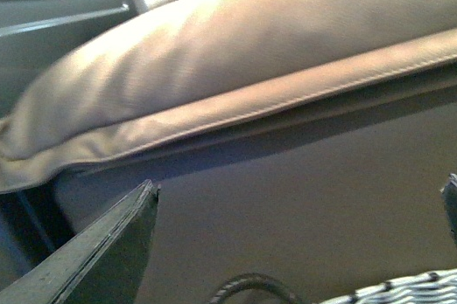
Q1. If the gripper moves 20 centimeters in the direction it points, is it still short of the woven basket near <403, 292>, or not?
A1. No

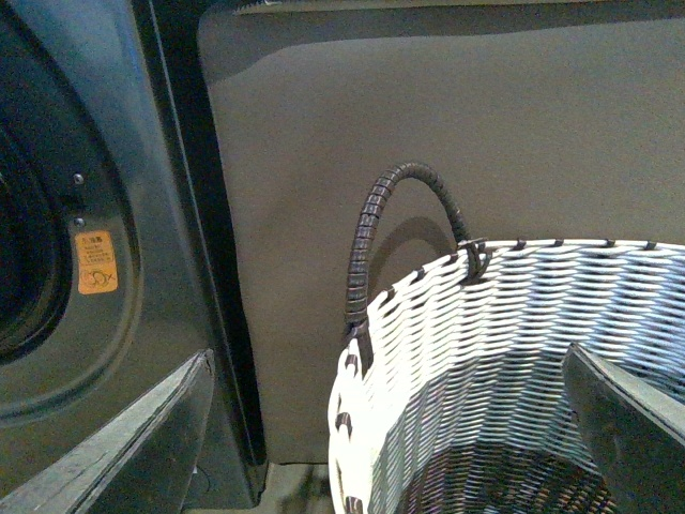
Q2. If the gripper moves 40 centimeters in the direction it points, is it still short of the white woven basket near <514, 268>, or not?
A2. No

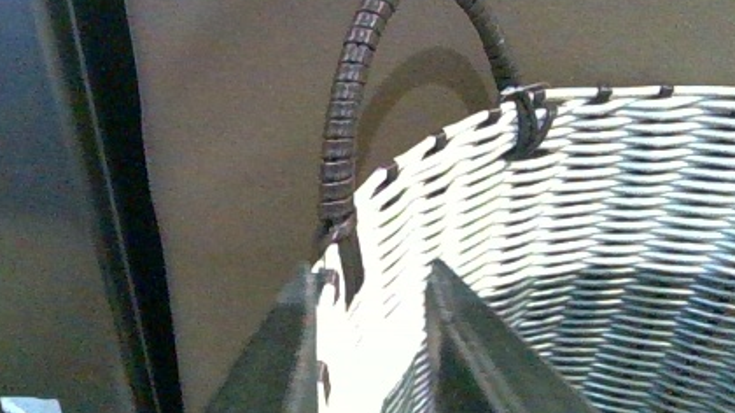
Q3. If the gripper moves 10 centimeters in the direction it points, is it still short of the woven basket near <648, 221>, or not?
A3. Yes

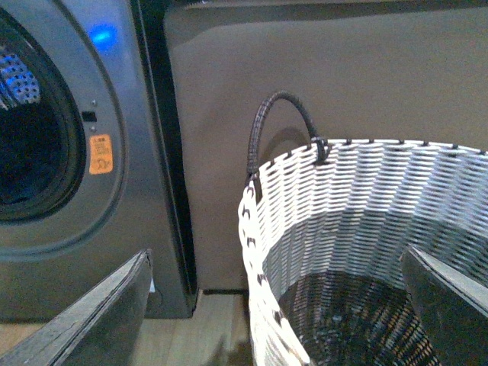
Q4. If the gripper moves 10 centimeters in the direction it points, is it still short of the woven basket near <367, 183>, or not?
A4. Yes

